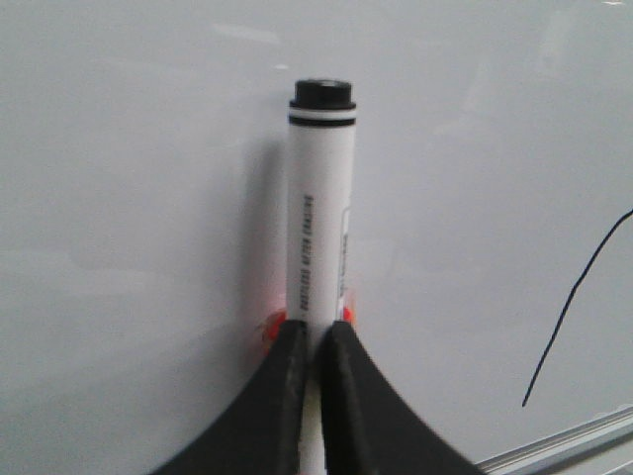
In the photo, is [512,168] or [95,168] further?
[512,168]

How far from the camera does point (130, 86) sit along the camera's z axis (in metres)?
0.106

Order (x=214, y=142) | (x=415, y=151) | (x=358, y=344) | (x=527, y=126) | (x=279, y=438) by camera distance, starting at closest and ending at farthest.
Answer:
1. (x=279, y=438)
2. (x=358, y=344)
3. (x=214, y=142)
4. (x=415, y=151)
5. (x=527, y=126)

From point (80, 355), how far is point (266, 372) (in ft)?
0.207

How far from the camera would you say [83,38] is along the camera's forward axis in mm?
99

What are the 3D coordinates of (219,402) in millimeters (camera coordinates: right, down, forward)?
(-30, 56, 150)

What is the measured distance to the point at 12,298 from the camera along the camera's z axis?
11.2cm

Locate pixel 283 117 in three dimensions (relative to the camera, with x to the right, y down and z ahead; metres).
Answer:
(-0.009, -0.025, 0.124)

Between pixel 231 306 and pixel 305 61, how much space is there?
6.9 cm

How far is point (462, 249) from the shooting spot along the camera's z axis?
0.583ft

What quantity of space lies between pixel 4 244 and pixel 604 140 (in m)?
0.203

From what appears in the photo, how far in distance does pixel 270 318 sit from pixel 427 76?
0.084 meters

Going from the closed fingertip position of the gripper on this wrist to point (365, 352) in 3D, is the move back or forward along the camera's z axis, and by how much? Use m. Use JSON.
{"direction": "back", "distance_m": 0.022}

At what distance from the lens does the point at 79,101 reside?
10.3 cm

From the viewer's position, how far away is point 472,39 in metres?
0.144

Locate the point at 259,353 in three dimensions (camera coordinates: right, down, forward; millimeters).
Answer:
(-18, 42, 149)

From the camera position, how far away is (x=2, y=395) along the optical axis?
0.120 meters

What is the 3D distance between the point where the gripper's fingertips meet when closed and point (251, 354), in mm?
38

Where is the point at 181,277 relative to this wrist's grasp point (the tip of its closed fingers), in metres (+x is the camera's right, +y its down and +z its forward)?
(-0.035, -0.017, 0.011)

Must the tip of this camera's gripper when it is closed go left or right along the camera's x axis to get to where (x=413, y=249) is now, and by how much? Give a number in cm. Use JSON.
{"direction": "right", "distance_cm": 3.3}

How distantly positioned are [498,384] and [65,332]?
183 millimetres

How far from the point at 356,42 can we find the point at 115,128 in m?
0.063

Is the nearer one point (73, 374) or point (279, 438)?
point (279, 438)

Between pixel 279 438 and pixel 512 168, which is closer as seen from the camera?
pixel 279 438

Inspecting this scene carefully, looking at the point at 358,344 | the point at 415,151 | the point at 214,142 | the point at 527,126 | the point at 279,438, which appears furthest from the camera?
the point at 527,126

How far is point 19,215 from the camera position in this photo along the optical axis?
0.349ft

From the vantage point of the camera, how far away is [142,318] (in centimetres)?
12.7
